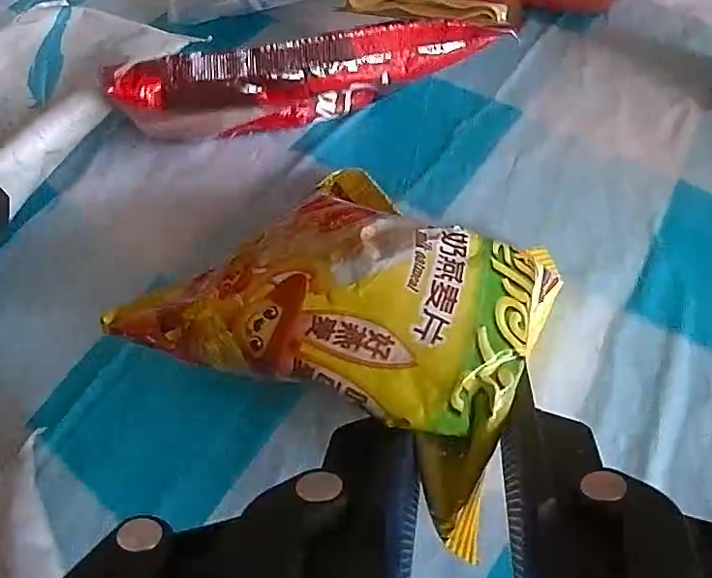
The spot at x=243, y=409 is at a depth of 13.5 cm.
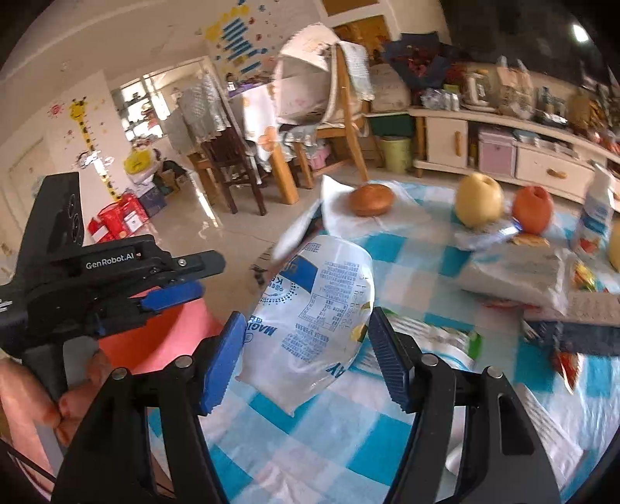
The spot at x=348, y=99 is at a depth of 105.5 cm.
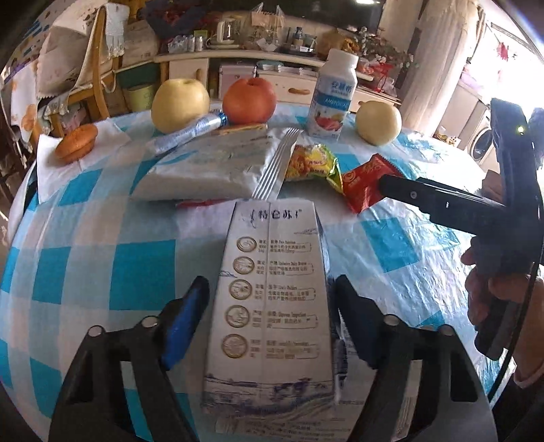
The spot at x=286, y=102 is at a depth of 119.2 cm.
